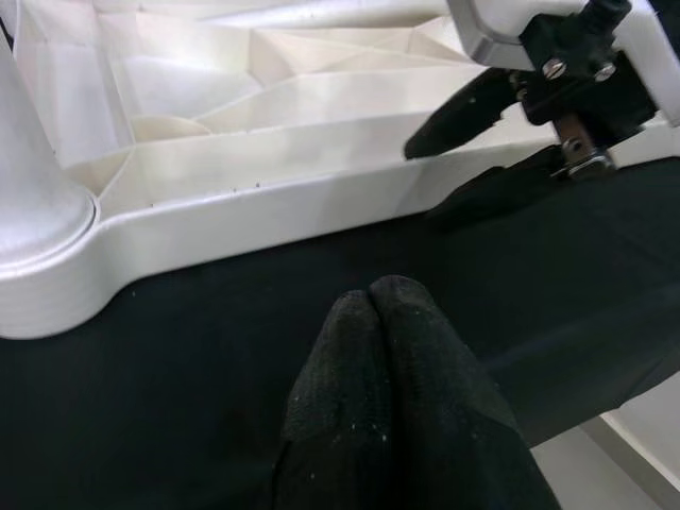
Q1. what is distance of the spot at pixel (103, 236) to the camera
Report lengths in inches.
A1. 6.7 inches.

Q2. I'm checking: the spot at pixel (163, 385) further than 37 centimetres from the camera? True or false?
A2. False.

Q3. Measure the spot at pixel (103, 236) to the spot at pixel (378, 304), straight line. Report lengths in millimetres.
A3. 133 millimetres.

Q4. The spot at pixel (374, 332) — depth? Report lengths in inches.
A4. 3.0 inches.

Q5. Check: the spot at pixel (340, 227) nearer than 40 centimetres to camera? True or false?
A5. True.

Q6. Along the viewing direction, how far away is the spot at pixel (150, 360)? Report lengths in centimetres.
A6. 17.2 centimetres.

